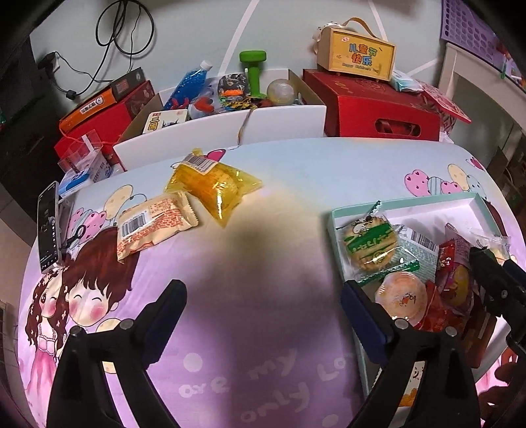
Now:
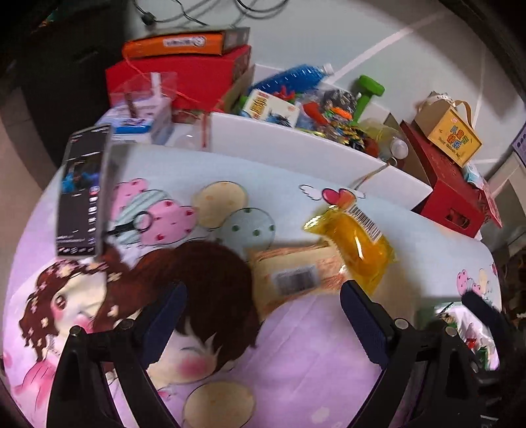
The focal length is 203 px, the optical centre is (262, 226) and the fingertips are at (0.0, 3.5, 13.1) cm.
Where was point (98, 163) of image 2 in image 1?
[53, 208]
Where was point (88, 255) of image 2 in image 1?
[54, 262]
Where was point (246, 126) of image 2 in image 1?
[135, 143]
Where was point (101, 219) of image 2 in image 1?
[58, 238]
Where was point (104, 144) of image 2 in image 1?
[54, 195]
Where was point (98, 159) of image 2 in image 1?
[53, 206]
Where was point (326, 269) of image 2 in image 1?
[156, 209]
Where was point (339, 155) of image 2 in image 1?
[204, 126]
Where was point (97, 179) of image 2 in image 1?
[54, 217]
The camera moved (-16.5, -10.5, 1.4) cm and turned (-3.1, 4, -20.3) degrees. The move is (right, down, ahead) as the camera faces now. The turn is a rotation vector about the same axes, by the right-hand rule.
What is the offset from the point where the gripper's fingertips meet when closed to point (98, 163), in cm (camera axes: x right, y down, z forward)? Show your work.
Same point in image 1: (53, 208)
Lens distortion: too large to triangulate
Depth ≈ 16.6 cm
Right of the camera ≈ -18.6 cm
Down from the camera ≈ -7.1 cm
Offset = (right, down, depth) − fingertips = (-18.6, -7.1, 16.6) − (0.0, 3.5, 13.1) = (-18.6, -10.6, 3.5) cm
Between the fingers? no
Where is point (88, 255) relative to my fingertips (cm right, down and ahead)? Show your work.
Same point in image 1: (54, 262)
Lens distortion: too large to triangulate
Depth ≈ 15.3 cm
Right of the camera ≈ -18.2 cm
Down from the camera ≈ 3.1 cm
Offset = (right, down, depth) − fingertips = (-18.2, 3.1, 15.3) − (0.0, 3.5, 13.1) = (-18.2, -0.4, 2.2) cm
Between the fingers? no
